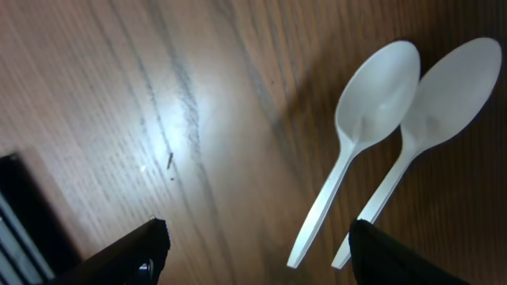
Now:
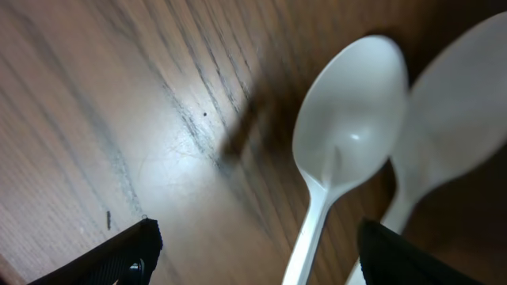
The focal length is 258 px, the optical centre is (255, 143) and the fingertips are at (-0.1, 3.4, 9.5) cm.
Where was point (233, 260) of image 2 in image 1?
[267, 202]
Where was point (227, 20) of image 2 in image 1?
[304, 20]
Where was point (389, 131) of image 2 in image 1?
[403, 106]
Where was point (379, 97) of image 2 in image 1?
[400, 83]
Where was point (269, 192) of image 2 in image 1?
[308, 147]
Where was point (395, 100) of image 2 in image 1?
[411, 85]
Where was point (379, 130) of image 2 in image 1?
[397, 104]
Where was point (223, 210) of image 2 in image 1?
[269, 160]
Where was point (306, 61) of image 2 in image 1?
[353, 53]
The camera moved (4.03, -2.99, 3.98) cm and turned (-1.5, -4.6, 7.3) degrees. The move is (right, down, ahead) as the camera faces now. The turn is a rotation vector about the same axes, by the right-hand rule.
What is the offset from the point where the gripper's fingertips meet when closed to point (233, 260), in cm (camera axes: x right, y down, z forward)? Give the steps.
Match in image 1: (267, 202)
Lens distortion: small
Without the rotation = (267, 202) rotated by (1.5, 4.6, -7.3) degrees = (295, 192)
Disparity in y = 192 - 260 = -68 px
Pixels from centre = 192 - 143 = 49 px
Depth = (focal length * move down - pixels from centre * move ahead) / disparity = (258 * (-2.99) - 49 * 3.98) / (-68) = (-771.42 - 195.02) / (-68) = -966.44 / (-68) = 14.2 cm
Right of the camera = (x - centre x) * depth / focal length = (233 - 255) * 14.2 / 258 = -1.2 cm
Down from the camera = (y - centre y) * depth / focal length = (260 - 143) * 14.2 / 258 = 6.4 cm
Offset = (right, down, depth) - fingertips = (-1.2, 6.4, 14.2) - (-0.1, 3.4, 9.5) = (-1.1, 3.0, 4.7) cm
Would the fingertips close on that exact spot? no
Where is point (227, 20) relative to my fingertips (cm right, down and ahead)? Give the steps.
Match in image 1: (304, 20)
Lens distortion: small
Without the rotation = (304, 20) rotated by (1.5, 4.6, -7.3) degrees = (309, 3)
Disparity in x = 309 - 227 = 82 px
Pixels from centre = 309 - 255 = 54 px
Depth = (focal length * move right - pixels from centre * move ahead) / disparity = (258 * 4.03 - 54 * 3.98) / 82 = (1039.74 - 214.92) / 82 = 824.82 / 82 = 10.1 cm
Right of the camera = (x - centre x) * depth / focal length = (227 - 255) * 10.1 / 258 = -1.1 cm
Down from the camera = (y - centre y) * depth / focal length = (20 - 143) * 10.1 / 258 = -4.8 cm
Offset = (right, down, depth) - fingertips = (-1.1, -4.8, 10.1) - (-0.1, 3.4, 9.5) = (-1.0, -8.2, 0.6) cm
Would the fingertips close on that exact spot? no
